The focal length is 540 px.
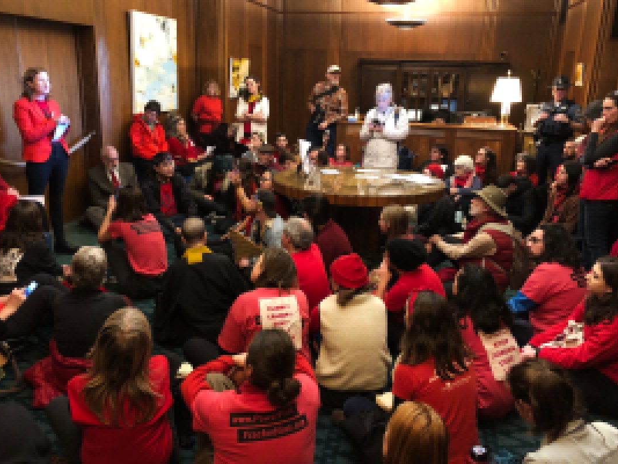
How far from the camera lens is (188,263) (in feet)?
9.84

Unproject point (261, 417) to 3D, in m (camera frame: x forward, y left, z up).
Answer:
(1.65, 0.15, -0.57)

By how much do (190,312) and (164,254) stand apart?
97 centimetres

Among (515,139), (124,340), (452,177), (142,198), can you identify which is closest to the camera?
(124,340)

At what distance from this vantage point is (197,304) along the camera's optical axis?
2.98 m

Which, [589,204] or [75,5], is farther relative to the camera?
[75,5]

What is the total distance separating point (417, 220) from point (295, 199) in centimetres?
115

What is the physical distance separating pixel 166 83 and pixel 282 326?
17.2 feet

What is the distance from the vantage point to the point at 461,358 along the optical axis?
1.97 metres

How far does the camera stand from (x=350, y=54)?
9108 millimetres

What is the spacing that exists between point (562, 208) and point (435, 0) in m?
5.30

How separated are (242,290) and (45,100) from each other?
2746mm

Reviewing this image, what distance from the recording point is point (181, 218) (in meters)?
5.11

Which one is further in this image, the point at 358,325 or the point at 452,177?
the point at 452,177

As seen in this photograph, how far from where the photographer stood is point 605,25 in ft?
20.0

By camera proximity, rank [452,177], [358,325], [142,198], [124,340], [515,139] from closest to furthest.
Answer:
[124,340], [358,325], [142,198], [452,177], [515,139]

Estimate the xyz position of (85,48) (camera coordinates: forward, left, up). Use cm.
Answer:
(564, 235, 192)

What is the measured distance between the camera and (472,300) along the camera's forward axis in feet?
8.25

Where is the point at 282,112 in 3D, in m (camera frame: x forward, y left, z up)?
(9.67, 0.48, 2.13)

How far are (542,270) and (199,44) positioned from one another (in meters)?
6.05

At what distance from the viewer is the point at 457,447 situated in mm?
1925

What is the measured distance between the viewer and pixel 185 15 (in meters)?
7.20

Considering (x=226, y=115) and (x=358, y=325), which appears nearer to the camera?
(x=358, y=325)
